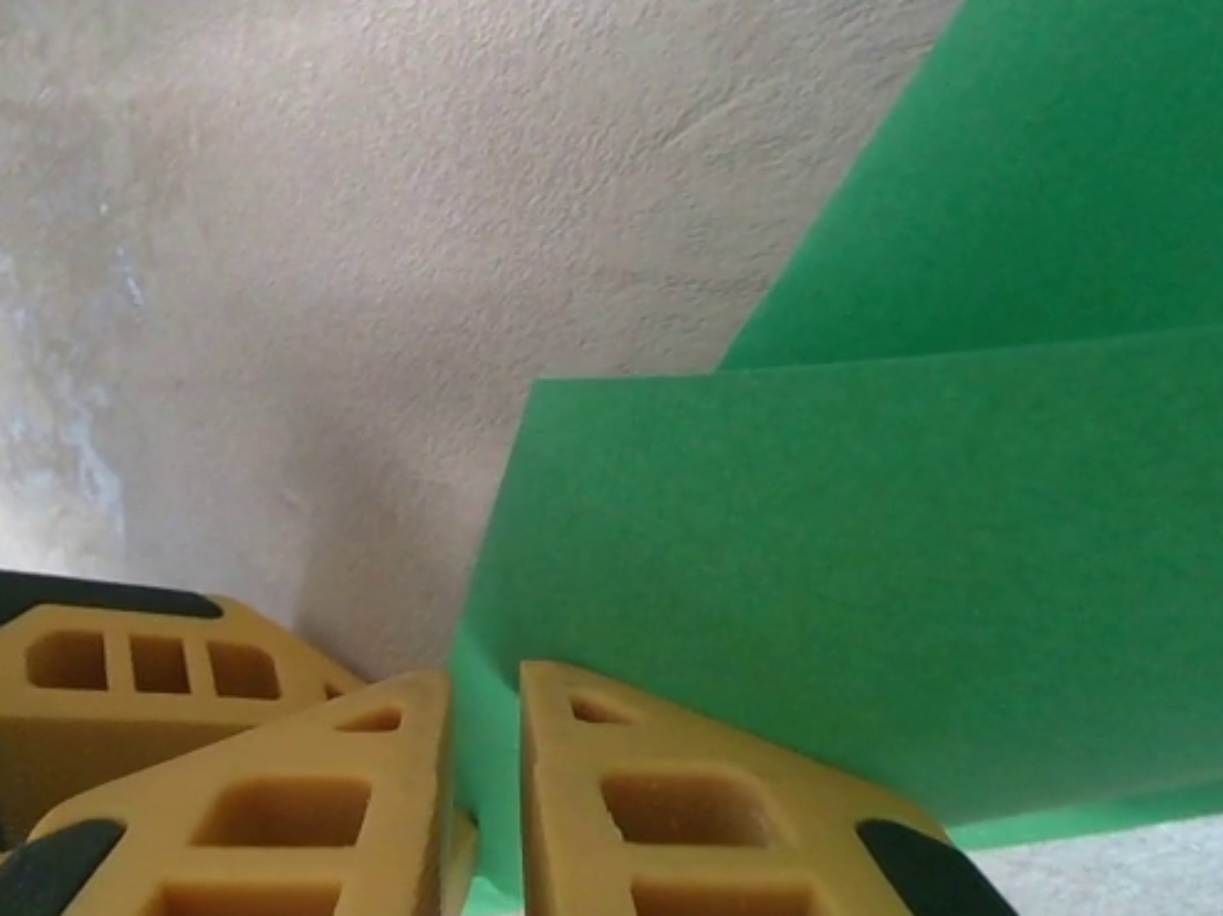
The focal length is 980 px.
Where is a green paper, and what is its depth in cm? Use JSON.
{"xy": [976, 580], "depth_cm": 6.1}
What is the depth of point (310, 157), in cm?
12.3
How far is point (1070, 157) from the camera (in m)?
0.067
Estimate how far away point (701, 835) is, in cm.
7.3
